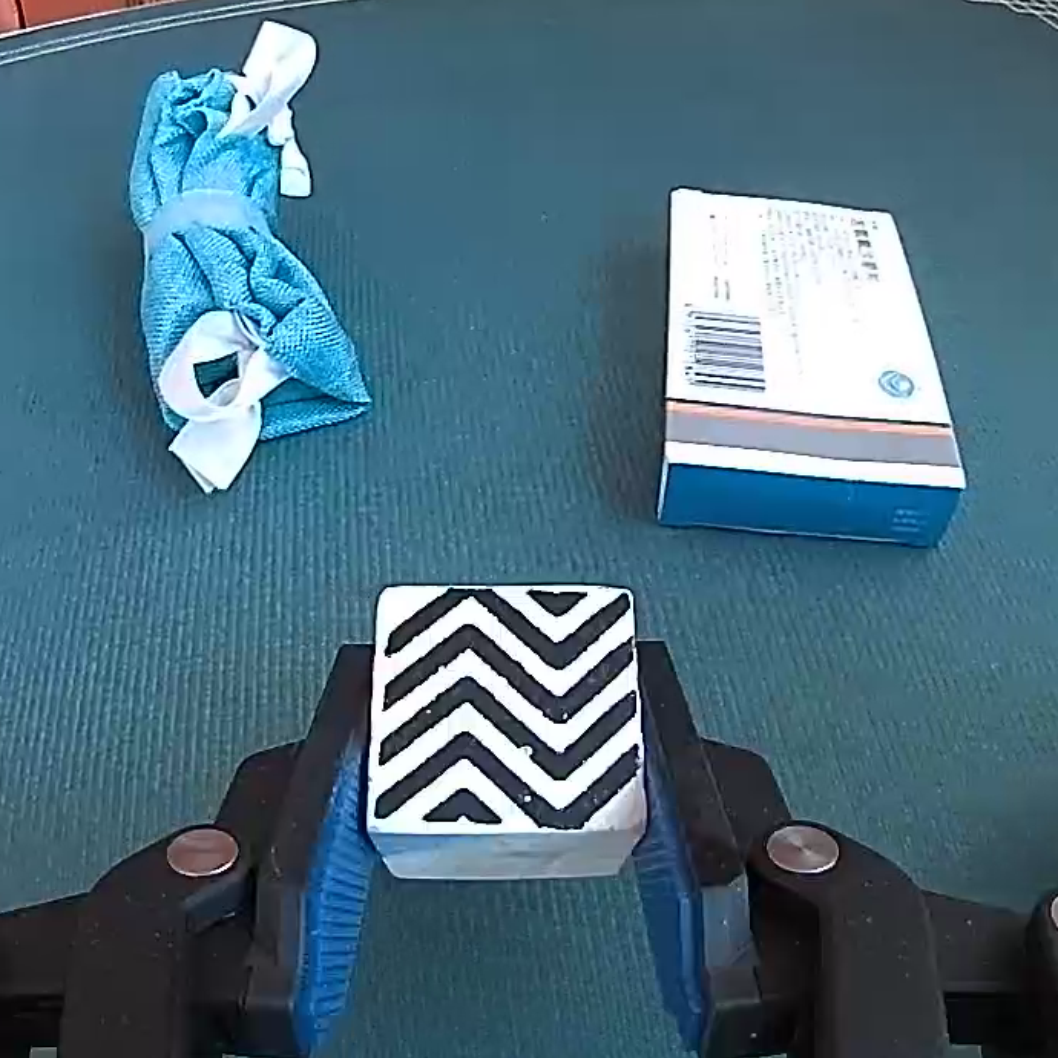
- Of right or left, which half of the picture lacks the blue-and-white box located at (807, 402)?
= left
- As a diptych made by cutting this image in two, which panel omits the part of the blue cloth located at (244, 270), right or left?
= right
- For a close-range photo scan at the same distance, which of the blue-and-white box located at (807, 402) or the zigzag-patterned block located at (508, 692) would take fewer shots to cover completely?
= the zigzag-patterned block
